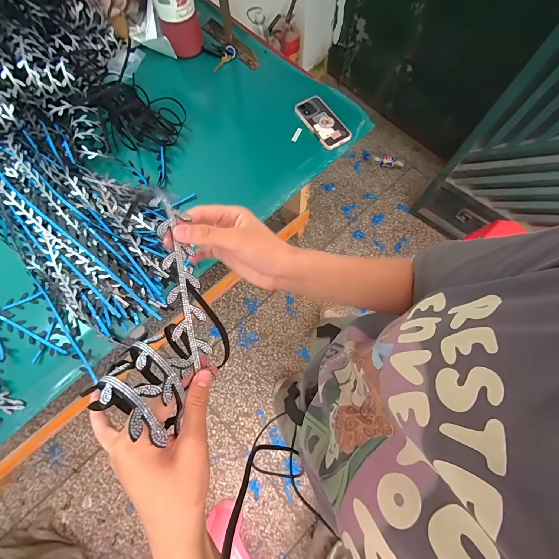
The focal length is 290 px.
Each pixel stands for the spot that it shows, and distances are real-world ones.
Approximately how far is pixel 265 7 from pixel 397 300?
1.642 metres

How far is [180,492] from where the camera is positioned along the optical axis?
0.647ft

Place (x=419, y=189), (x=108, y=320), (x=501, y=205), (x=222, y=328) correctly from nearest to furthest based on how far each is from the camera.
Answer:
1. (x=222, y=328)
2. (x=108, y=320)
3. (x=501, y=205)
4. (x=419, y=189)

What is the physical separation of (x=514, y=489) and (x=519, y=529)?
0.018 metres

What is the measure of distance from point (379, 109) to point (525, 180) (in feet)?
3.042

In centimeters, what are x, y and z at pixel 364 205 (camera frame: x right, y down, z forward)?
(44.8, -38.9, 150.7)

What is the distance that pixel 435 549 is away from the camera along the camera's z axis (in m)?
0.170

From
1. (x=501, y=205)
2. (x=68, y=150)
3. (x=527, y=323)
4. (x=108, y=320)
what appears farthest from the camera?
(x=501, y=205)

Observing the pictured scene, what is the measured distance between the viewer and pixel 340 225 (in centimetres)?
148.3

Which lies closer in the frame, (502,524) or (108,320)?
(502,524)

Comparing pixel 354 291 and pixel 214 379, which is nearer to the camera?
pixel 354 291

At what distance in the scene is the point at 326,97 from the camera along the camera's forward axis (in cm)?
75.4

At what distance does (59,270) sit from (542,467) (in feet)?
2.477

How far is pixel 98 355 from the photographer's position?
2.045 ft

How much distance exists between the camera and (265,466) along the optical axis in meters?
1.164

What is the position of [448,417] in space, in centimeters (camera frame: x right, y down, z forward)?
(11.9, 9.7, 20.2)

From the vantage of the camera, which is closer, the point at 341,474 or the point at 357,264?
the point at 341,474

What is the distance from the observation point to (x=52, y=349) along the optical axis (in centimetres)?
57.8

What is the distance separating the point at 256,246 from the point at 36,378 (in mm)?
629

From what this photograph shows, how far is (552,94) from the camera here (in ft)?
2.718

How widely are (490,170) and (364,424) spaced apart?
47.60 inches

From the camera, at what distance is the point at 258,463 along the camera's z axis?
3.837 feet

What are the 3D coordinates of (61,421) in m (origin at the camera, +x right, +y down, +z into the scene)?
(-0.818, 0.534, 1.076)
